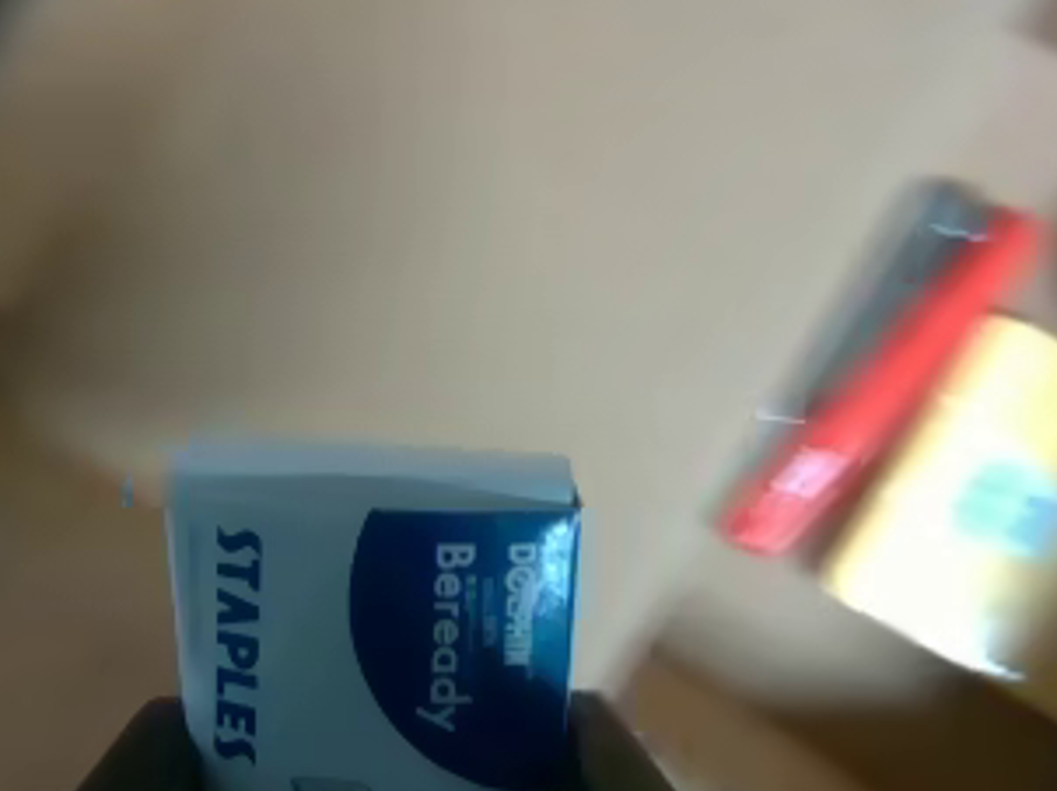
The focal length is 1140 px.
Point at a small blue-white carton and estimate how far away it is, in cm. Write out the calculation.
Position in the image: (369, 558)
Endpoints: (187, 714), (565, 714)
Size in the image = 565 - 187 = 378 px
True size ≈ 2.6 cm
Depth = focal length · true size / size in the image = 1140 · 2.6 / 378 = 7.8 cm
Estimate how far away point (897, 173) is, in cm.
19.3
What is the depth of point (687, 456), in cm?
19.9
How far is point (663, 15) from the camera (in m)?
0.198
